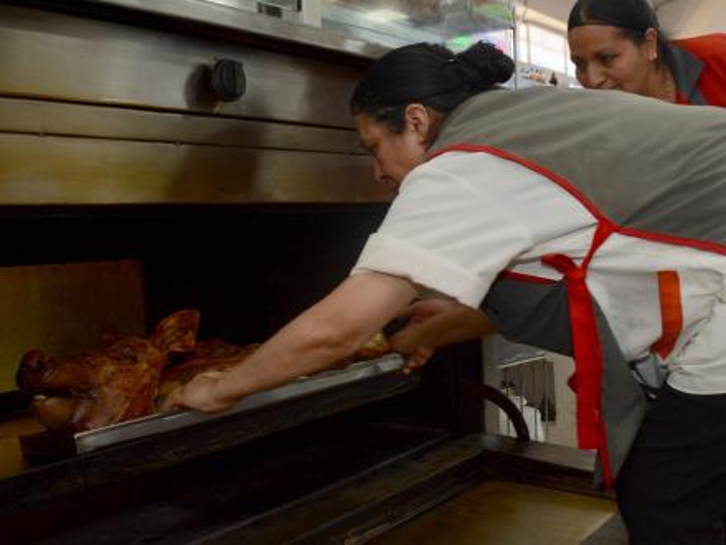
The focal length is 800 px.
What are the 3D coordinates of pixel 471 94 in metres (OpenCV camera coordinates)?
(0.17, -0.27, 1.22)

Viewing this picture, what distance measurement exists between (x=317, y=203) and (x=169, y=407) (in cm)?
45

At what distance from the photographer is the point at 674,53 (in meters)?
1.72

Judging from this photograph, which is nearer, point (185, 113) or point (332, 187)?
point (185, 113)

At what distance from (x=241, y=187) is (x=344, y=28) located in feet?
2.01

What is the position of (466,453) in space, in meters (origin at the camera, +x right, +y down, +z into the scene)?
(0.23, 0.41, 1.80)

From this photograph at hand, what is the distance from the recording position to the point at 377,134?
47.4 inches

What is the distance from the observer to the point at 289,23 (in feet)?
3.84

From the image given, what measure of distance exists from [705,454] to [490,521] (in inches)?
23.5

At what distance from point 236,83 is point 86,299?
2.88 ft

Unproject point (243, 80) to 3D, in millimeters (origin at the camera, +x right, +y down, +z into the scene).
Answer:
(-164, -264, 1099)

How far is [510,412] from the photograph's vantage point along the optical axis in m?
1.81

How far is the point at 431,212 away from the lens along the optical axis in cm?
97

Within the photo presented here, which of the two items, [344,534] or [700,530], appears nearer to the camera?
[700,530]

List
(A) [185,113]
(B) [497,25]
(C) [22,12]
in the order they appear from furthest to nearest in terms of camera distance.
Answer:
(B) [497,25], (A) [185,113], (C) [22,12]

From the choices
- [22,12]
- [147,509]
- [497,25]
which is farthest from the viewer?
[497,25]

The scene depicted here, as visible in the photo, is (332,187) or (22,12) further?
(332,187)

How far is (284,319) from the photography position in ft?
6.14

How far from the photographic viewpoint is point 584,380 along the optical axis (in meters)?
1.06

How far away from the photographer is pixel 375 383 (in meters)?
1.52

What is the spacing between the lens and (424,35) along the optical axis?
1.86 m

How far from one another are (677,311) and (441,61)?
0.50 meters

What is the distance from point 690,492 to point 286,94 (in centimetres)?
83
